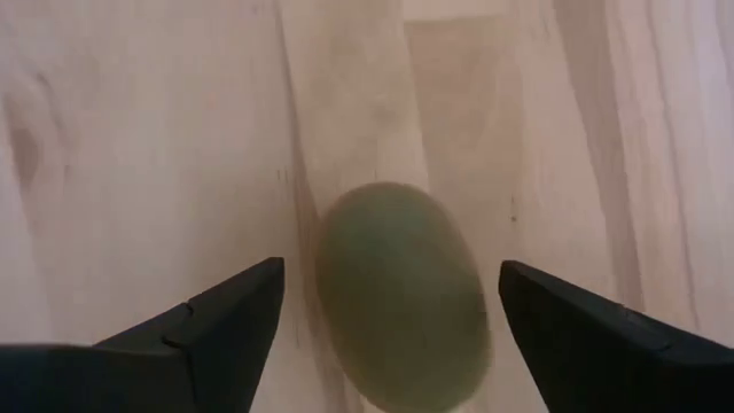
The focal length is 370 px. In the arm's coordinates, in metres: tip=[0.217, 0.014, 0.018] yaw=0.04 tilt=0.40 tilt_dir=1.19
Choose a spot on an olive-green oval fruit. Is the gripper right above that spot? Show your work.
Olive-green oval fruit: at (401, 295)
Where the gripper would land: (384, 262)
Error right in the picture ≈ 0.007 m
Error up in the picture ≈ -0.011 m
Picture right, in the arm's axes = (cos(yaw), sin(yaw)) = (cos(0.04), sin(0.04)) = (0.999, 0.040)
Picture up, in the arm's axes = (-sin(yaw), cos(yaw)) = (-0.040, 0.999)
Move = error right * picture right + error up * picture up = 0.007 * (0.999, 0.040) + (-0.011) * (-0.040, 0.999) = (0.007, -0.011) m
Goal = tip + move = (0.217, 0.014) + (0.007, -0.011) = (0.224, 0.003) m
Distance to move = sqrt(0.007^2 + (-0.011)^2) = 0.013 m
Lined up (within 0.02 m)? 0.013 < 0.02, so yes
